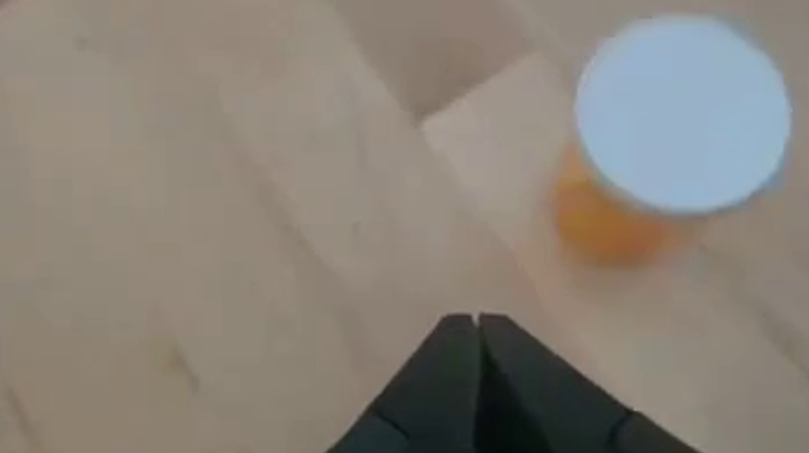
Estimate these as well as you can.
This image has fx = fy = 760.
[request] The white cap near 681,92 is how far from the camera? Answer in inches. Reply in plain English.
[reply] From the viewpoint of this photo, the white cap near 681,92 is 6.3 in away.
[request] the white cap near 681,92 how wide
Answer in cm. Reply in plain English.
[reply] The physical width of the white cap near 681,92 comes out to 4.5 cm.
